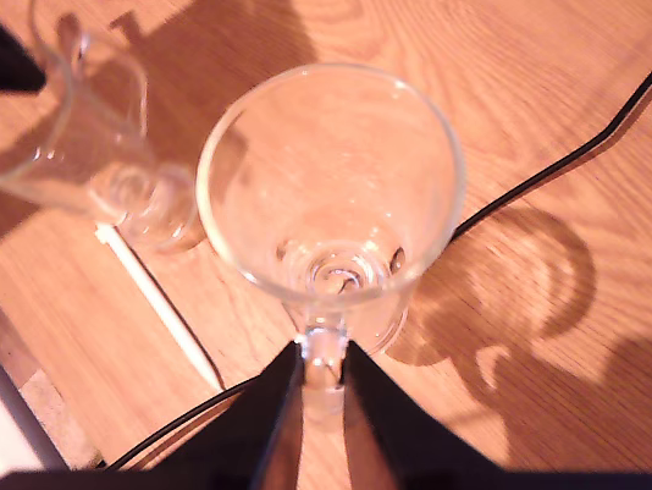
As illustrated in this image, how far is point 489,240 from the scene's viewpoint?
0.302 meters

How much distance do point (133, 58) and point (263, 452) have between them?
1.148 feet

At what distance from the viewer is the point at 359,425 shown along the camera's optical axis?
101 mm

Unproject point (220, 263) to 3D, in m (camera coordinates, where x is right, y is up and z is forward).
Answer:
(-0.063, -0.011, 0.330)

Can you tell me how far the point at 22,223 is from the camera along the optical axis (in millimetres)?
360

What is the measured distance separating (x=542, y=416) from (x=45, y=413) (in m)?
0.311

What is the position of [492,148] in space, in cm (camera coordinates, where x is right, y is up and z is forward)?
(9.3, 5.4, 31.3)

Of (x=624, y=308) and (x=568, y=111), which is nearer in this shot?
(x=624, y=308)

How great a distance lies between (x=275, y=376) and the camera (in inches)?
4.29

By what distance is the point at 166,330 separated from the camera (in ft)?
1.066

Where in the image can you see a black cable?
[564,160]

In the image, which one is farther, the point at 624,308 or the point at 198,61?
the point at 198,61

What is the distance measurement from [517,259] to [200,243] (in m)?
0.181

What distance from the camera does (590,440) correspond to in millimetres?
273

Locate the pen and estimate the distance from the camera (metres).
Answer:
(159,307), 0.325 metres

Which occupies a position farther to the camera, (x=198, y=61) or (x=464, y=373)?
(x=198, y=61)

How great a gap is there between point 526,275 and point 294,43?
0.199 metres

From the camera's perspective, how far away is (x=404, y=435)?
0.289ft

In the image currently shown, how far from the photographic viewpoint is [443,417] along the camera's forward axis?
28.7 centimetres
